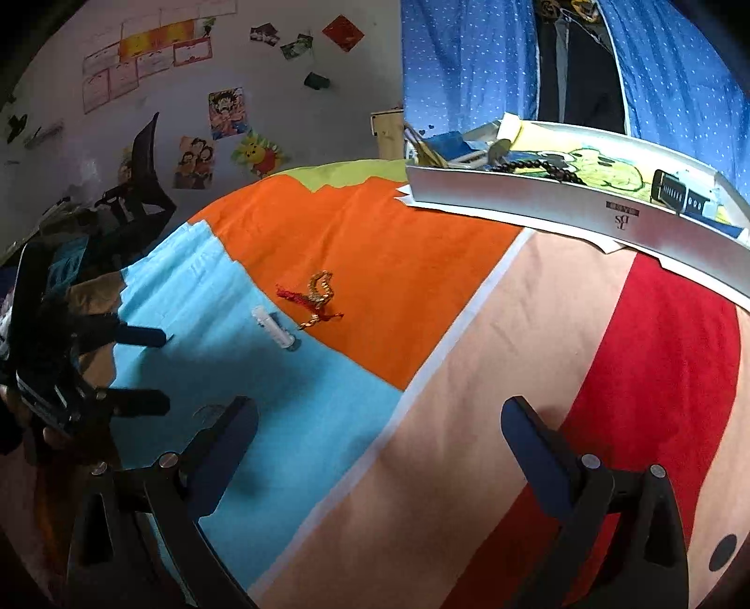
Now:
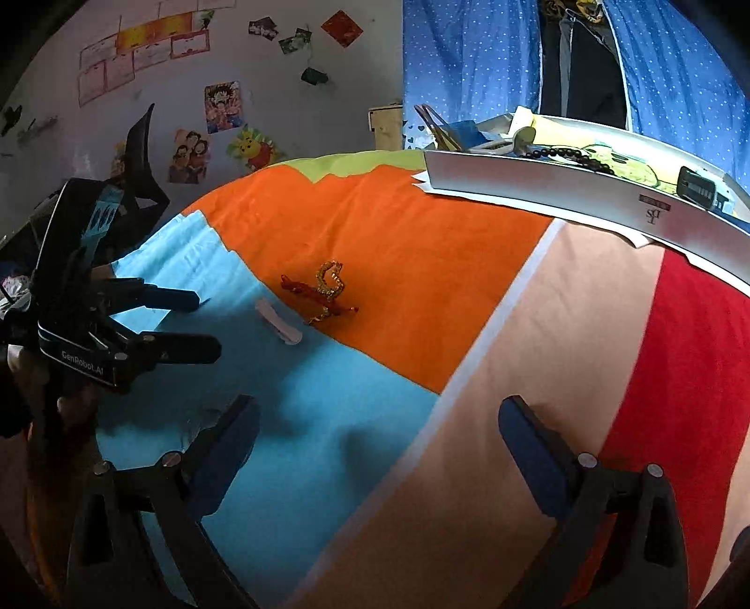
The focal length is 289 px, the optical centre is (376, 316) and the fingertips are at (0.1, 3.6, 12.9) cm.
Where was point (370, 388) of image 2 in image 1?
[348, 386]
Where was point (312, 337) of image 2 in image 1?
[303, 341]
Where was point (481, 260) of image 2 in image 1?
[451, 270]
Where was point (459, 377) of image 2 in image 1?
[421, 376]
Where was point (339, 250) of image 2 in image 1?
[331, 259]
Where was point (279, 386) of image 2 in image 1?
[273, 387]
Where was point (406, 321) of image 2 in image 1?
[383, 326]
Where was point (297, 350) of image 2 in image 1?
[290, 353]
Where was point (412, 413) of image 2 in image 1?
[380, 409]
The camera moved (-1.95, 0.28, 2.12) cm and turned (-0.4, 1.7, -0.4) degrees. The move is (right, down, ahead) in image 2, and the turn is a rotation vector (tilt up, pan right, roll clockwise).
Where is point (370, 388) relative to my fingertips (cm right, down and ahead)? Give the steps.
Same point in image 1: (348, 386)
Lens distortion: small
Without the rotation = (348, 386) rotated by (0.4, -1.7, 0.4) degrees = (339, 384)
Shift in x = 339 - 370 = -31 px
Pixels from centre = 339 - 376 = -37 px
Depth = (focal length × move right - pixels from centre × move ahead) / shift = (289 × (-1.95) - (-37) × 2.12) / (-31) = (-563.55 - (-78.44)) / (-31) = -485.11 / (-31) = 15.6 cm
Right of the camera = (x - centre x) × depth / focal length = (370 - 376) × 15.6 / 289 = -0.3 cm
Down from the camera = (y - centre y) × depth / focal length = (388 - 316) × 15.6 / 289 = 3.9 cm
Offset = (right, down, depth) - fingertips = (-0.3, 3.9, 15.6) - (0.1, 3.6, 12.9) = (-0.4, 0.3, 2.7) cm
Would the fingertips close on that exact spot? no
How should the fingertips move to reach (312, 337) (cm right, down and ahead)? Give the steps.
Same point in image 1: (303, 341)
Lens distortion: too large to triangulate
Depth ≈ 20.0 cm
Right of the camera = (x - centre x) × depth / focal length = (312 - 376) × 20.0 / 289 = -4.4 cm
Down from the camera = (y - centre y) × depth / focal length = (337 - 316) × 20.0 / 289 = 1.5 cm
Offset = (right, down, depth) - fingertips = (-4.4, 1.5, 20.0) - (0.1, 3.6, 12.9) = (-4.5, -2.1, 7.1) cm
Would the fingertips close on that exact spot? no
